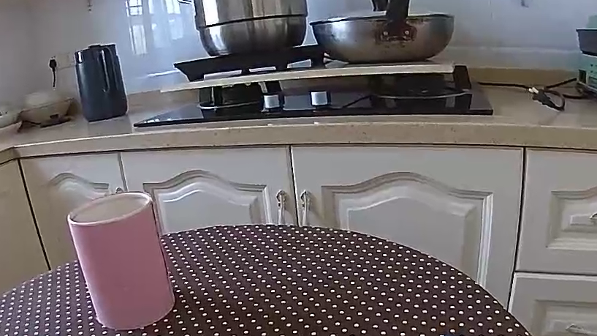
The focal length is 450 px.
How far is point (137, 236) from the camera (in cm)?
38.6
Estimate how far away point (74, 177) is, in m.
1.075
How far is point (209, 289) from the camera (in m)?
0.461
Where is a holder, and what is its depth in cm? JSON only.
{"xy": [120, 261], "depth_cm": 38.3}
